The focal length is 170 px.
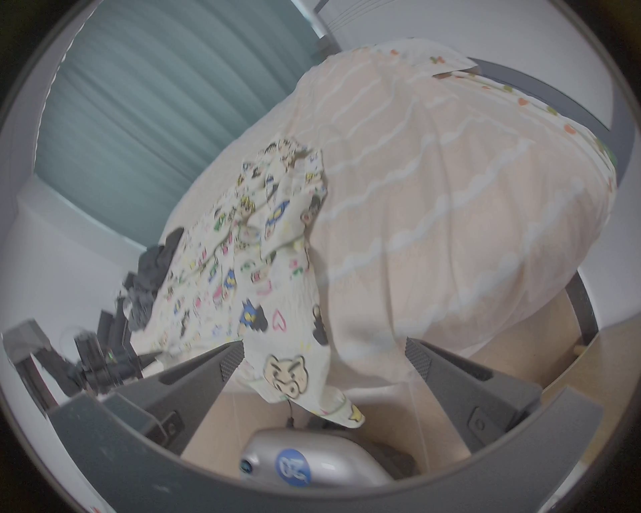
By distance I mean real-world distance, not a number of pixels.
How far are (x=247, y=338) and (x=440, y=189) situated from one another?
0.266 m

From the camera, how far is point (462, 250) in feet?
0.391

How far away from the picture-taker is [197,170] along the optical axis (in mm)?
1423

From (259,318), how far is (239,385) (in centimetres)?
14.9

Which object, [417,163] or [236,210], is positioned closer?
[417,163]

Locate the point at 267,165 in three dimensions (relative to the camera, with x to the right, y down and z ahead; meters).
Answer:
(-0.119, -0.206, 0.357)

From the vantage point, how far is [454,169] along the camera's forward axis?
14.0 centimetres

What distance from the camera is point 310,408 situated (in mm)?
111

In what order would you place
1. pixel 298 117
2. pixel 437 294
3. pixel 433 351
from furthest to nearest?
pixel 298 117, pixel 437 294, pixel 433 351

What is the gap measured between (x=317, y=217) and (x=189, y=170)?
6.372 feet

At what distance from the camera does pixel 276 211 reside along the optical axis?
0.693 feet

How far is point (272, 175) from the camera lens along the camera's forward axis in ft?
1.055

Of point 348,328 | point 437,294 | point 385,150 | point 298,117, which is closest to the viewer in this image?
point 437,294

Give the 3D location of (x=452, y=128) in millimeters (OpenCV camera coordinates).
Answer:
(164, -159, 150)

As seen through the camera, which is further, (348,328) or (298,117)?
(298,117)

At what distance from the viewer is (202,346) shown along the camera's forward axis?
23.9cm

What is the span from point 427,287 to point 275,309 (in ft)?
0.466

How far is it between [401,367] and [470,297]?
88 mm

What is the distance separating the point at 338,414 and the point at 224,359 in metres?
0.106

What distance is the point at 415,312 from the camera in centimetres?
12.6

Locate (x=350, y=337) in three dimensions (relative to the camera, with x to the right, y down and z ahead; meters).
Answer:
(0.027, 0.072, 0.143)

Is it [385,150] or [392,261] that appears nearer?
[392,261]

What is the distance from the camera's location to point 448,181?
141mm
